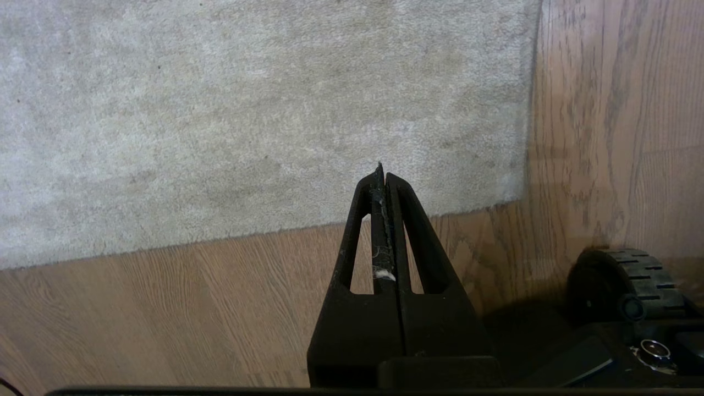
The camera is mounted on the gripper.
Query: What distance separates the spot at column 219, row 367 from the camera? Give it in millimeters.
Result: about 629 mm
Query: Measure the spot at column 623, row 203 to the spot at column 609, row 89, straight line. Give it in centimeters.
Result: about 16.2 cm
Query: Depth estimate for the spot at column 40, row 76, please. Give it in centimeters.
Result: about 42.7 cm
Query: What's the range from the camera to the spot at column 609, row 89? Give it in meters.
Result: about 0.427 m
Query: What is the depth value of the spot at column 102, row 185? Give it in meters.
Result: about 0.484 m
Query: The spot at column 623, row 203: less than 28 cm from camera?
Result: no
